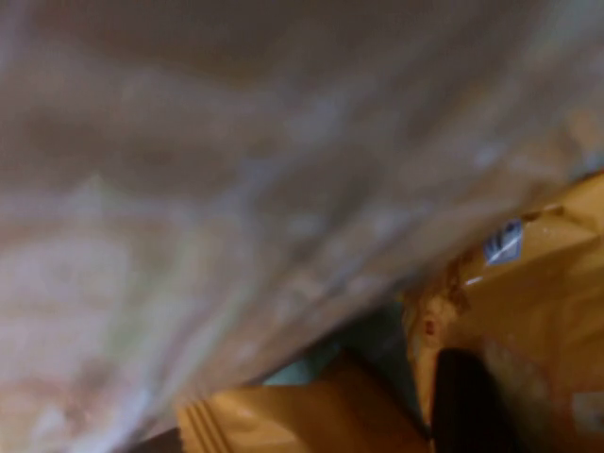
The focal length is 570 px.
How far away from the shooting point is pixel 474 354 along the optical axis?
10.9 cm

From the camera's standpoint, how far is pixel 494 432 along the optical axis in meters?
0.086

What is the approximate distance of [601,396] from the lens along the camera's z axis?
0.095 m

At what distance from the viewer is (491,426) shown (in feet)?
0.289

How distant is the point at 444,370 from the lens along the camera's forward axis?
4.27 inches

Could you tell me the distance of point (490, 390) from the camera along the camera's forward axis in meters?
0.096

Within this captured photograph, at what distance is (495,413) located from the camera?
0.093m
